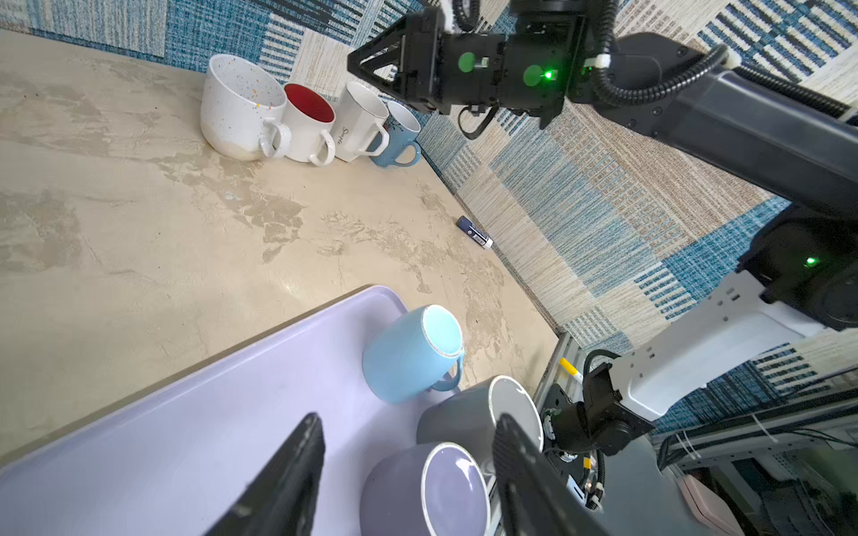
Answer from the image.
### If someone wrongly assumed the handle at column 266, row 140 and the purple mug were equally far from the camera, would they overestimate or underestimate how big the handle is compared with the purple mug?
underestimate

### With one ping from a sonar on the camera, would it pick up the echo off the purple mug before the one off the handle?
yes

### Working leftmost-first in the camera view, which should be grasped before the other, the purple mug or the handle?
the handle

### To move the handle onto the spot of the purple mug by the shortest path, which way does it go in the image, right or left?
right

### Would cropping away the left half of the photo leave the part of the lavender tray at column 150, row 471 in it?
no

